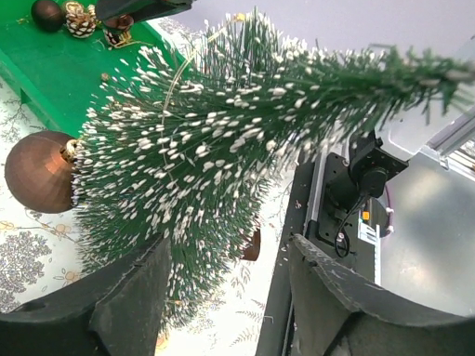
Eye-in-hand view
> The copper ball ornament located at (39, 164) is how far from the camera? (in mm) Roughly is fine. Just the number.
201
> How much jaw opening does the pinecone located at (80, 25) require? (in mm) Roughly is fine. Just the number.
45
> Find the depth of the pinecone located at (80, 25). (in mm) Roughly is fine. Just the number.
593
